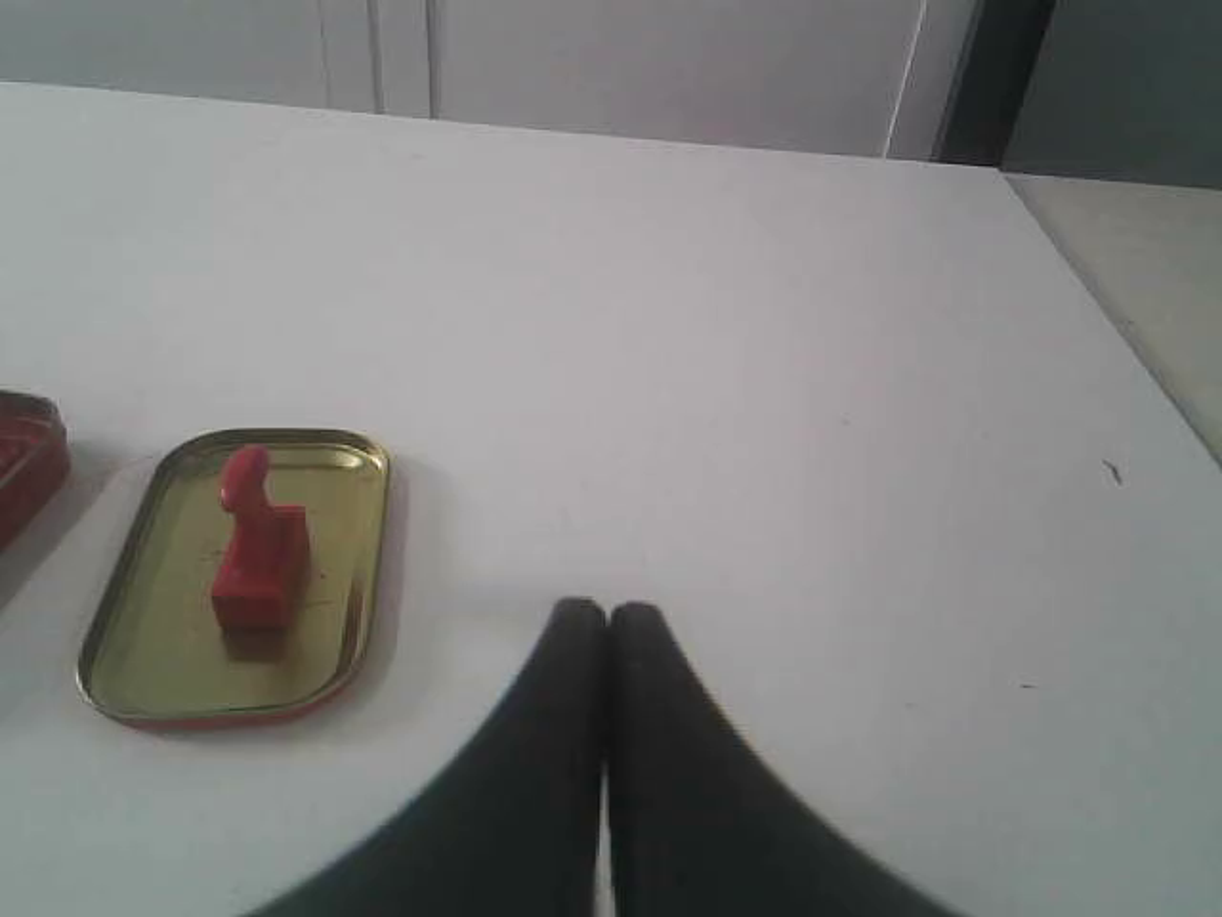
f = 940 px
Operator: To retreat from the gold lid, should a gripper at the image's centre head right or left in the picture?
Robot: Right
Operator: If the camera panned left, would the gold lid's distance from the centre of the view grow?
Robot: No
